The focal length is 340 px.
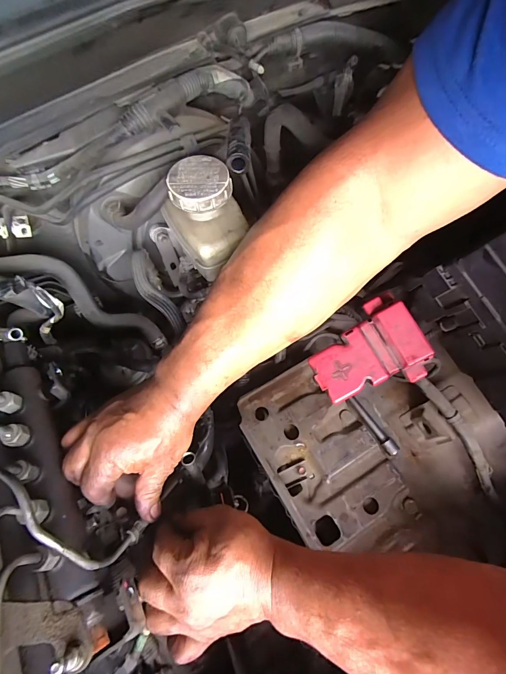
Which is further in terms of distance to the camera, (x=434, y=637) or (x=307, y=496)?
(x=307, y=496)

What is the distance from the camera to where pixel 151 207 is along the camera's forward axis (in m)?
0.332

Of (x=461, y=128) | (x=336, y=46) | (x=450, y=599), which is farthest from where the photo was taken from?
(x=336, y=46)

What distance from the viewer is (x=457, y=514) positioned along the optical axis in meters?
0.428

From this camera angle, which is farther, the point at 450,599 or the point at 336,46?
the point at 336,46

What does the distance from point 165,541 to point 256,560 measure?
0.264 feet

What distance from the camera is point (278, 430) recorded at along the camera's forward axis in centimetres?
46.8

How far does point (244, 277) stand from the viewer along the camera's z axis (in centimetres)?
25.7

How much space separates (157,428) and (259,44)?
0.412m

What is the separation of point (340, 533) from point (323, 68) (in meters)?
0.595

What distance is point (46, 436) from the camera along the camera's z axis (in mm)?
316

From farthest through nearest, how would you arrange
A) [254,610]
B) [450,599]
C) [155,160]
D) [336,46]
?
[336,46]
[155,160]
[254,610]
[450,599]

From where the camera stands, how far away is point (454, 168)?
7.50 inches

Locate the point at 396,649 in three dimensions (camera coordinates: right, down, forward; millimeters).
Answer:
(89, 193, 208)

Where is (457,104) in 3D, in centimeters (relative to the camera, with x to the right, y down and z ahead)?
(10.7, -12.2, 17.6)

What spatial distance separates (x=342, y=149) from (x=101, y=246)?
0.298 metres

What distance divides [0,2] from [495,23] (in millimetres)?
322

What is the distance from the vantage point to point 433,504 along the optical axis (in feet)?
1.423

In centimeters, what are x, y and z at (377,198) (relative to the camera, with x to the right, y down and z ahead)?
(7.9, -8.8, 21.3)

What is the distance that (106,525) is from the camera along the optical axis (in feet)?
1.106

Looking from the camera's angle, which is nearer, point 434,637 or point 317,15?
point 434,637

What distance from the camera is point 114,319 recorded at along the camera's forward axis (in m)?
0.497

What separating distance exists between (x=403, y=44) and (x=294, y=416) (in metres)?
0.483
